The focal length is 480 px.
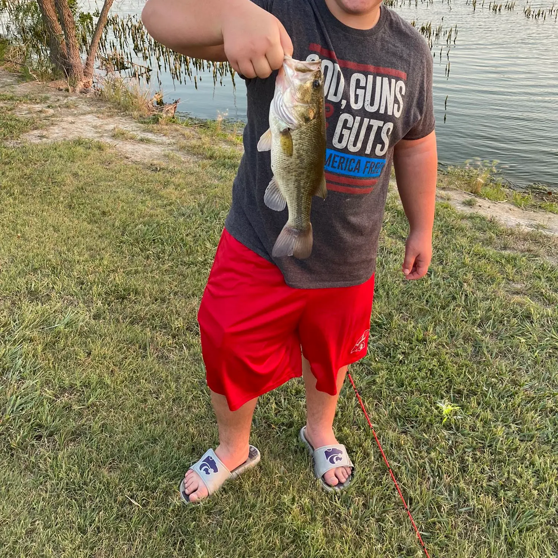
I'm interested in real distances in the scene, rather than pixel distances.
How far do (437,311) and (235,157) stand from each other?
3.72 meters

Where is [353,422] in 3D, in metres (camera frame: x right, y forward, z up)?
(0.40, 2.59, -0.78)

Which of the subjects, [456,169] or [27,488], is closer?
[27,488]

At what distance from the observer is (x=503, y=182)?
7.51m

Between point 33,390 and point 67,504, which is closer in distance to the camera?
point 67,504

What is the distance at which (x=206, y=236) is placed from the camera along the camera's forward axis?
4086 millimetres

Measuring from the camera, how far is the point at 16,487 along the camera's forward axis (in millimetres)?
2080

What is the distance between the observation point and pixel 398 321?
326cm

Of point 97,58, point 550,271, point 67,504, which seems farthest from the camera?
point 97,58

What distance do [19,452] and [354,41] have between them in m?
2.28

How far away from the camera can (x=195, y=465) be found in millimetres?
2230

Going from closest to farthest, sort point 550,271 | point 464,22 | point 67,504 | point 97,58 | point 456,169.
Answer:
point 67,504
point 550,271
point 456,169
point 97,58
point 464,22

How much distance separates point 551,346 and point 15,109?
26.0 feet

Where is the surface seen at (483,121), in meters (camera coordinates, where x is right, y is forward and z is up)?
(4.19, 9.80, 3.24)

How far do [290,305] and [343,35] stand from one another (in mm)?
951

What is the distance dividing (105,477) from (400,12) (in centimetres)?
2214

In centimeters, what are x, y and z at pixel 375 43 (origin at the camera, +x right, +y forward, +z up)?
(33, 162, 80)

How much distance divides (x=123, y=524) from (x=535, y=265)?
362cm

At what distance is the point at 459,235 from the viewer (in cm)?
442

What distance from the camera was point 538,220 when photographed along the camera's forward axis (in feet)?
17.6

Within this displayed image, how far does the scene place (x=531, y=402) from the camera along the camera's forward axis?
2.73 metres

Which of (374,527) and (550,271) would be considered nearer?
(374,527)

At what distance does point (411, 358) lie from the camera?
2975 millimetres
